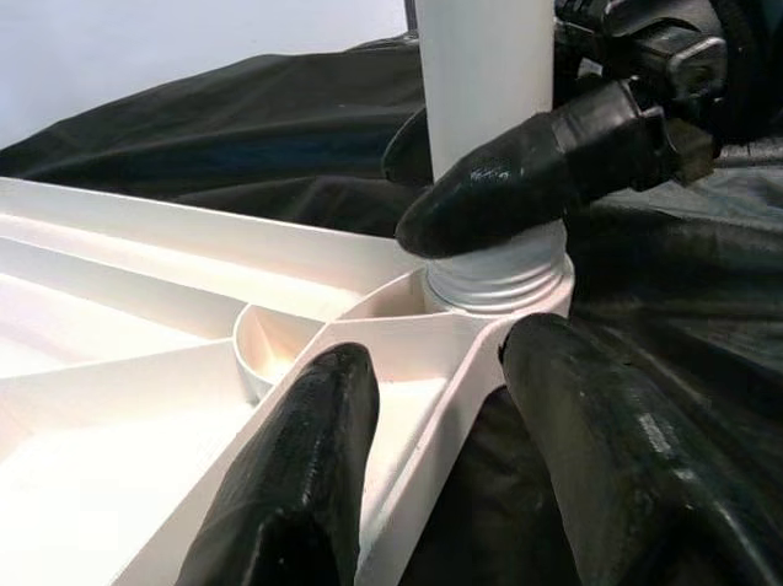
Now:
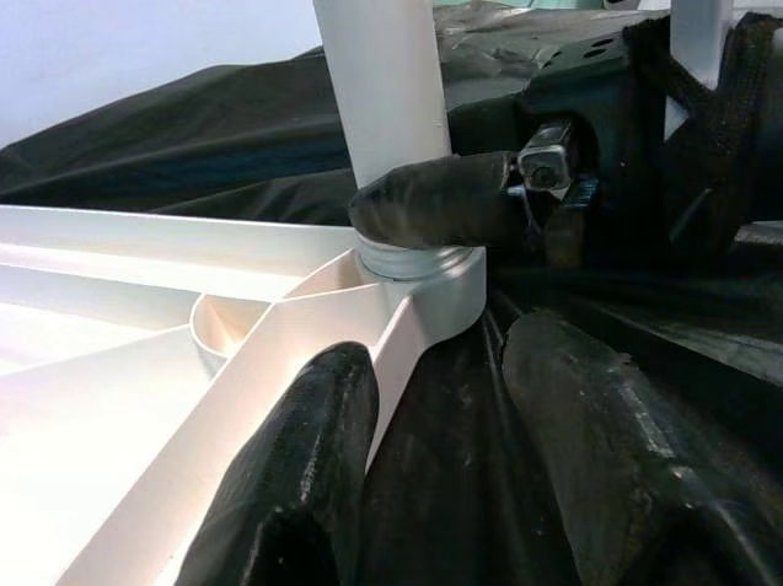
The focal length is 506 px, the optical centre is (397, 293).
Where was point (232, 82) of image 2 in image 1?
[282, 70]
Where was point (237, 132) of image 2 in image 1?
[285, 121]
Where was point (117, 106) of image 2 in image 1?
[163, 88]
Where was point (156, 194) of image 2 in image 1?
[198, 181]
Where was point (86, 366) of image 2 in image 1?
[116, 364]
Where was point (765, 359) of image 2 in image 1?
out of view
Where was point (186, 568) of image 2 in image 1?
on the gripper
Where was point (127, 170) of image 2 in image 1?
[170, 154]
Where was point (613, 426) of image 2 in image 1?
on the gripper
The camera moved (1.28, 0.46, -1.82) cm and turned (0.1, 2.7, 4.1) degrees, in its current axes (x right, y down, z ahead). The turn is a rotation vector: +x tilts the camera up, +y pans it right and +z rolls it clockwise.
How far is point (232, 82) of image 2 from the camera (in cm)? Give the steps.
In image 1: (282, 70)
Lens distortion: small
With the camera's turn undone = (282, 70) rotated by (-0.1, -2.7, -4.1) degrees = (241, 78)
Parallax in x = 241 - 232 = 9 px, too small to triangulate
Depth by eye ≈ 42.7 cm
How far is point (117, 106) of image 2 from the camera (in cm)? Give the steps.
In image 1: (163, 88)
Lens distortion: small
With the camera's turn undone = (163, 88) rotated by (-0.1, -2.7, -4.1) degrees = (119, 103)
Parallax in y = 103 - 106 = -3 px, too small to triangulate
Depth by eye ≈ 45.2 cm
